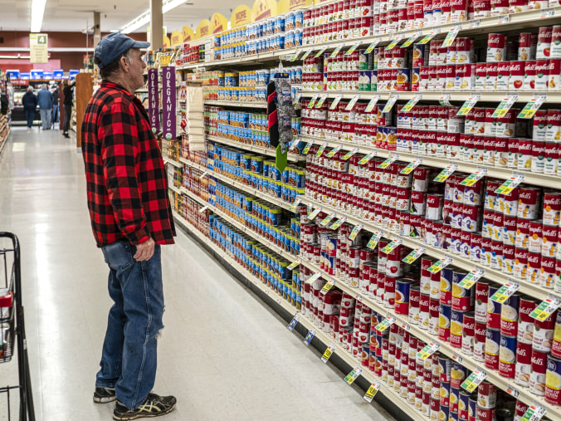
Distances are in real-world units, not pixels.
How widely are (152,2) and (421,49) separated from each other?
7.28 m

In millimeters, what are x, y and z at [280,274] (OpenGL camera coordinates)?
(-3, -495, -4914)

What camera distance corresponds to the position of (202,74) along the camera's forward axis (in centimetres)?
693

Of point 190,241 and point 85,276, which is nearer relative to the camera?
point 85,276

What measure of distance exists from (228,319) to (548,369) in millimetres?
2918

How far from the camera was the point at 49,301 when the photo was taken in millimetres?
5212

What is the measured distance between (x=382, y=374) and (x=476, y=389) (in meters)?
0.75

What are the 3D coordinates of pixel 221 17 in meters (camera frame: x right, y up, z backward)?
(-0.68, 2.20, -7.26)

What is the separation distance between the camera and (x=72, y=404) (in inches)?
138

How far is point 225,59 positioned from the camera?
236 inches

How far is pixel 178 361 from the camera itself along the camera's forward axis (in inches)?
162

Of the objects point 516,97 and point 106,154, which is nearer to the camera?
point 516,97

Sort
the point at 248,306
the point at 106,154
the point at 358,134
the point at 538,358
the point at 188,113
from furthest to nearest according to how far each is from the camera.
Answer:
the point at 188,113, the point at 248,306, the point at 358,134, the point at 106,154, the point at 538,358

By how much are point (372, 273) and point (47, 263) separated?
3.99 m

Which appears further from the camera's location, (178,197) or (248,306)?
(178,197)

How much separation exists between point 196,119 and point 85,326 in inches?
114

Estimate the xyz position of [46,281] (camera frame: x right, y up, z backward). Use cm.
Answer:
(-212, -64, -573)

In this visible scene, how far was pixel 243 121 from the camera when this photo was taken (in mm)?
5559

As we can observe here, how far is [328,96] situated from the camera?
3847mm

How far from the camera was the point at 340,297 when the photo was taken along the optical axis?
4120mm

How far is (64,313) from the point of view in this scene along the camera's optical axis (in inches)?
194

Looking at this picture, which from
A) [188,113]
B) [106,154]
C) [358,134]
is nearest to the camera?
[106,154]

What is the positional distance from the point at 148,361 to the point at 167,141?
610 centimetres
